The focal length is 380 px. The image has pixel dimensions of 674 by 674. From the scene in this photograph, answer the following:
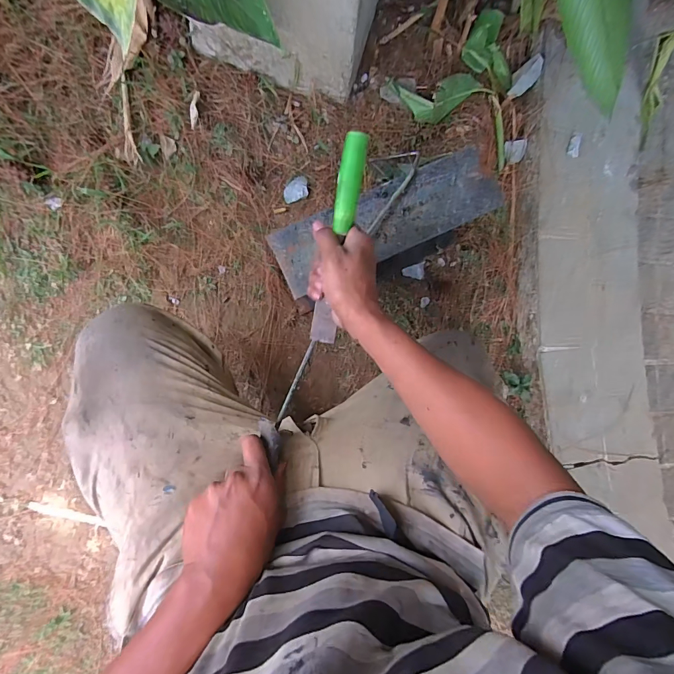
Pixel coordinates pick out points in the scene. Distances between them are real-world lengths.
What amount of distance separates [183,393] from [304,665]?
0.31m

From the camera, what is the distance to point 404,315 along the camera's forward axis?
29.37 inches

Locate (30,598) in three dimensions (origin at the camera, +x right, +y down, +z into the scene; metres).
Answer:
(-0.555, 0.473, 0.690)

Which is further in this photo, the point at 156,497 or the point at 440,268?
the point at 440,268

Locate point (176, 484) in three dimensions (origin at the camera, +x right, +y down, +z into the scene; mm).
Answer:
(-175, 161, 415)

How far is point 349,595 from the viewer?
30.5 centimetres

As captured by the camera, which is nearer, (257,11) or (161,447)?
(161,447)

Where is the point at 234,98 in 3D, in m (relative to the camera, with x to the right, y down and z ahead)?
(-0.188, -0.438, 0.700)

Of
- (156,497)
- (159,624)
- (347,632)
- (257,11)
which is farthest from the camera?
(257,11)

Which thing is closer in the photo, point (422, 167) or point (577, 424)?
point (422, 167)

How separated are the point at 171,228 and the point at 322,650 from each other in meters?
0.68

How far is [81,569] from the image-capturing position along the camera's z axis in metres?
0.70

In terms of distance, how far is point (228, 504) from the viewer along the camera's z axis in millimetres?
364

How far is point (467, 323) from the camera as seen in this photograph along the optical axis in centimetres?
74.8

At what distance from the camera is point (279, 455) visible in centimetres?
43.4

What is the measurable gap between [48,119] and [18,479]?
63.9cm

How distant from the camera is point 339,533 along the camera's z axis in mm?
384

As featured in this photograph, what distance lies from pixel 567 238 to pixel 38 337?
0.97 metres

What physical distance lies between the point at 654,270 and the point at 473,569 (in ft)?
2.64

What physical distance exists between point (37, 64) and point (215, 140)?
0.32 m

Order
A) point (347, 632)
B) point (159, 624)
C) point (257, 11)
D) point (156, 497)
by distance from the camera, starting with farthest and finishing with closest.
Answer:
1. point (257, 11)
2. point (156, 497)
3. point (159, 624)
4. point (347, 632)

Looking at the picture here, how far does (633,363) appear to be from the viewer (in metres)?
0.70

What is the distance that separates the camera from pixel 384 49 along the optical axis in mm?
720
